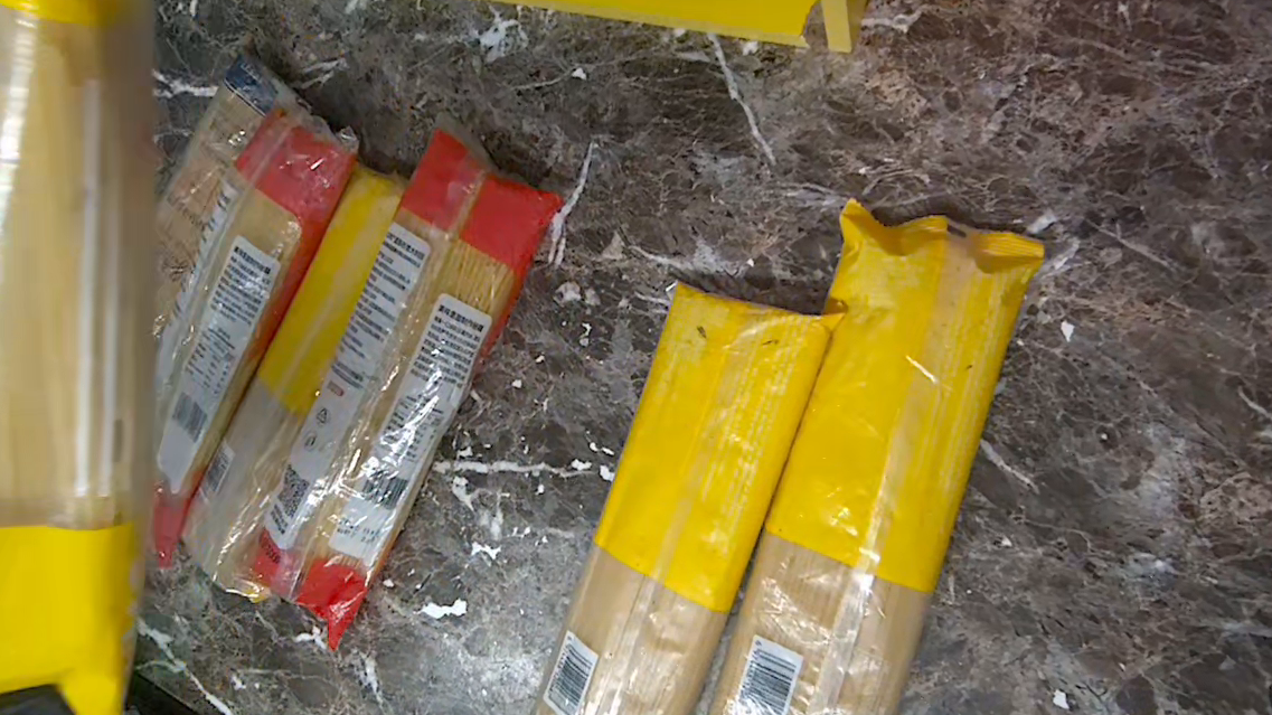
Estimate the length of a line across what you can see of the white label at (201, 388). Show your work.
Physical size ≈ 15.7 cm
Endpoints: (165, 476), (258, 250)
Size in pixels = √((258 − 165)² + (476 − 250)²) = 244 px
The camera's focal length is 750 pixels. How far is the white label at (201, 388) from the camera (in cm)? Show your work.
Distance = focal length × physical size / size in pixels = 750 × 15.7 / 244 = 48.3 cm
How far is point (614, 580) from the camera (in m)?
0.395
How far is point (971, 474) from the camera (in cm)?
36.3
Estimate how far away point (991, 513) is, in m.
0.359
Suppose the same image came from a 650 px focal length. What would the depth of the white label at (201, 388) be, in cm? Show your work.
Distance = focal length × physical size / size in pixels = 650 × 15.7 / 244 = 41.8 cm
